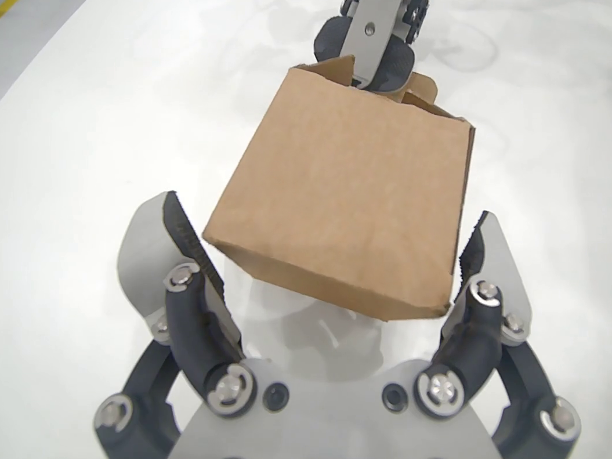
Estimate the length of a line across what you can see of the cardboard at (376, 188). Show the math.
True size ≈ 8.0 cm
Endpoints: (248, 146), (460, 217)
Size in pixels = √((460 - 248)² + (217 - 146)²) = 224 px
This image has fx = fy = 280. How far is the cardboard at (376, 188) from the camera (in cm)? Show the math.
Distance from the camera = focal length · true size / size in pixels = 280 · 8.0 / 224 = 10.0 cm
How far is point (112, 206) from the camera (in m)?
0.168
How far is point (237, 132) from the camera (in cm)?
19.8
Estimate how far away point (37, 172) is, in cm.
17.3
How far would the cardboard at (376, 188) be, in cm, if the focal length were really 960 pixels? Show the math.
Distance from the camera = focal length · true size / size in pixels = 960 · 8.0 / 224 = 34.3 cm
